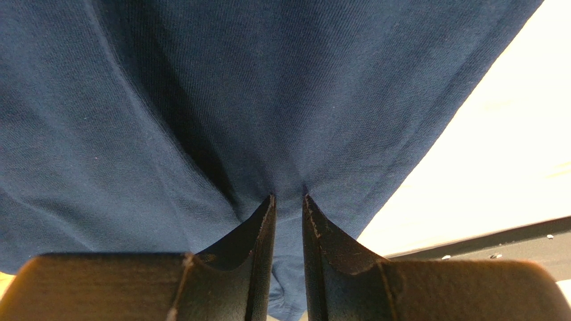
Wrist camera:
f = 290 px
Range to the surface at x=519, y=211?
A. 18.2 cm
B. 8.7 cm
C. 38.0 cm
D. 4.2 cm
A
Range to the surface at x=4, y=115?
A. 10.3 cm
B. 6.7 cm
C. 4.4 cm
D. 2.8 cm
A
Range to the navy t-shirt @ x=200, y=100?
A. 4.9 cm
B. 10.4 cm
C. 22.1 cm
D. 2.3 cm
B
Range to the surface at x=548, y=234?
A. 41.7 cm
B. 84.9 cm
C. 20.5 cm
C
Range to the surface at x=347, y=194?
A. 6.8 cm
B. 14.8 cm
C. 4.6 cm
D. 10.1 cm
B
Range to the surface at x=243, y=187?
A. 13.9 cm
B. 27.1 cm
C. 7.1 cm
A
